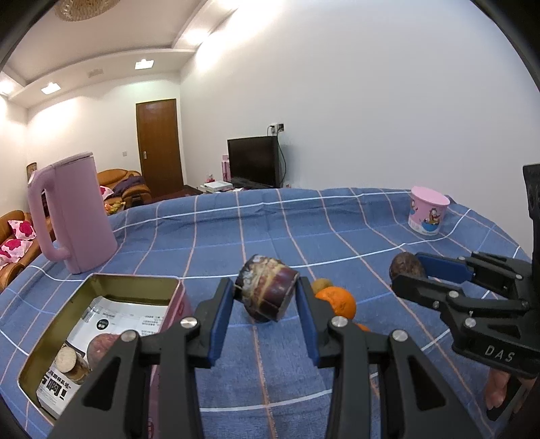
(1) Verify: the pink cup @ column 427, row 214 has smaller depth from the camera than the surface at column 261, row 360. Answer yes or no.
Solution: No
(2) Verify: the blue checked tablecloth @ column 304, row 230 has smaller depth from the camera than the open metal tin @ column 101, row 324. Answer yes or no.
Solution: No
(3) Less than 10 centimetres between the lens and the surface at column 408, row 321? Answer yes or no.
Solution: No
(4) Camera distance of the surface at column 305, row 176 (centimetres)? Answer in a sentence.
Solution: The depth of the surface at column 305, row 176 is 157.2 centimetres.
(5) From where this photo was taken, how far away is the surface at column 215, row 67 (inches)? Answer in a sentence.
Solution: The surface at column 215, row 67 is at a depth of 82.8 inches.
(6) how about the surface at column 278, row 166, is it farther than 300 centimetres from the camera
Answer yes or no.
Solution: No
